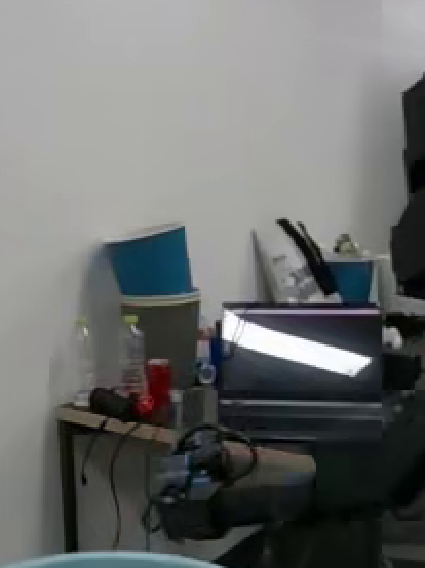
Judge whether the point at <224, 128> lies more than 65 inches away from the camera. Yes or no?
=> Yes.
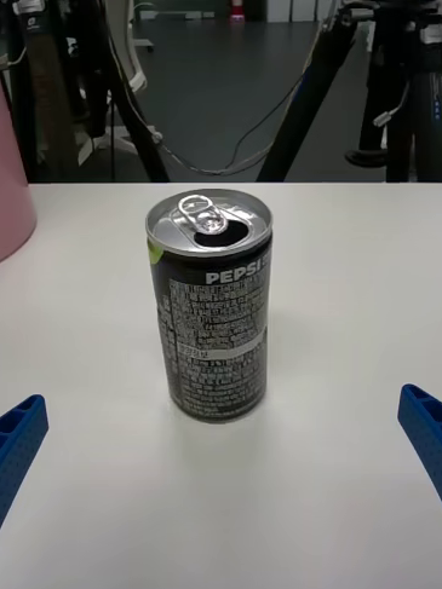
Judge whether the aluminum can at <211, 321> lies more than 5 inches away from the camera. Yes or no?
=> Yes.
